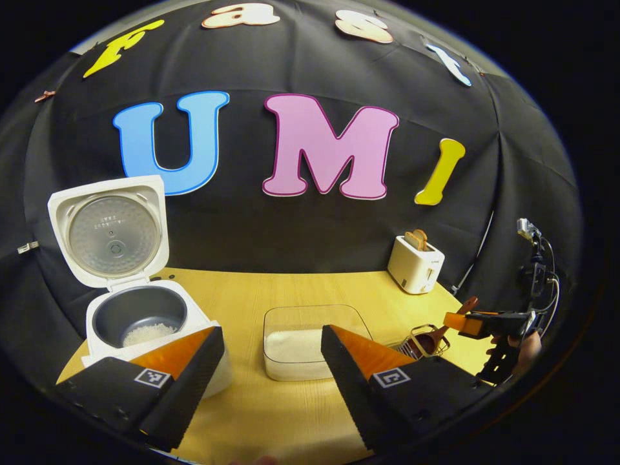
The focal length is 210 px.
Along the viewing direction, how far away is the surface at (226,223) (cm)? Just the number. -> 55.6
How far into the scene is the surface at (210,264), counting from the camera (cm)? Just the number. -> 65.7
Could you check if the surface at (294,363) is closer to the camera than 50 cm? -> Yes.
